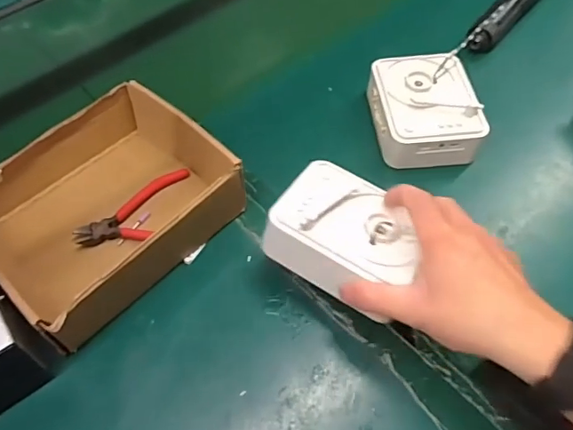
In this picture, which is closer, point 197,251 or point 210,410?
point 210,410

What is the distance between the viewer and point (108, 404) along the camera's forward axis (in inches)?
15.48

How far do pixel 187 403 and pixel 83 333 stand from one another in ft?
0.365

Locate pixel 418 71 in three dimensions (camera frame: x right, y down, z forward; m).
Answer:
(0.141, -0.154, 0.546)

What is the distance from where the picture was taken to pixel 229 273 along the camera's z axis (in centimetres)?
46.6

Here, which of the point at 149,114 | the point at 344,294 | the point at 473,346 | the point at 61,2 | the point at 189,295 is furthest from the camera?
the point at 61,2

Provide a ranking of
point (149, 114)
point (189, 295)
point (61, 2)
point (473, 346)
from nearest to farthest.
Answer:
point (473, 346)
point (189, 295)
point (149, 114)
point (61, 2)

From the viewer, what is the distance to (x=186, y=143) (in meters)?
0.501

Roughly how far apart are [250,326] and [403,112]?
0.263 metres

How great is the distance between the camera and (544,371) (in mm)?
306

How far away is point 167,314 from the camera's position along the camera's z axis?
0.441 meters

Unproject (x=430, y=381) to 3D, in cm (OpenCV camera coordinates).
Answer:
(11.5, 13.4, 41.0)

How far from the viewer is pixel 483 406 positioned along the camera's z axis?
1.308ft

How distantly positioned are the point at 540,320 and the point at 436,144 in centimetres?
23.6

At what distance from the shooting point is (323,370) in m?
0.415

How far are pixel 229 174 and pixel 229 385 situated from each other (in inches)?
7.05

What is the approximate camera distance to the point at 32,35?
2.604 feet

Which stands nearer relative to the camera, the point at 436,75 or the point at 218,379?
the point at 218,379

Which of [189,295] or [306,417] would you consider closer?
[306,417]

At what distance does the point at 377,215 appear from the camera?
418 millimetres

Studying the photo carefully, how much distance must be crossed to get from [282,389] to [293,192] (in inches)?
6.37

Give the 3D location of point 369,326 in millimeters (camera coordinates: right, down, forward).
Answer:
(71, 96, 436)

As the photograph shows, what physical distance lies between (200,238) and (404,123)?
233mm
